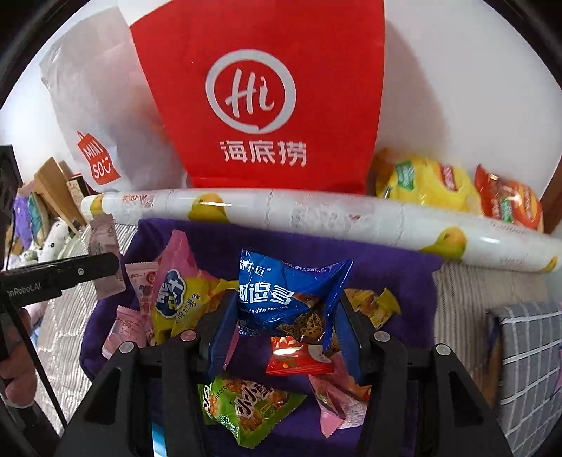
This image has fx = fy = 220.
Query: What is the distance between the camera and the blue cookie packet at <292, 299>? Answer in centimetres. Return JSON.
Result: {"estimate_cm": 10.1}
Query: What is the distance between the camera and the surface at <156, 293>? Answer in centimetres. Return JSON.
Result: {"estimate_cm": 14.9}
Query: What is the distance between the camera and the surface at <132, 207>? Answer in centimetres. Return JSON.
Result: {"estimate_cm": 23.7}
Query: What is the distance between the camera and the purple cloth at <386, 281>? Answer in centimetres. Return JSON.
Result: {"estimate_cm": 18.6}
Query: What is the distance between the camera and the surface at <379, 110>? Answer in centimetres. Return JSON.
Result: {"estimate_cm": 14.5}
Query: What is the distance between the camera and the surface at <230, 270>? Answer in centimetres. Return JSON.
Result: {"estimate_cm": 22.4}
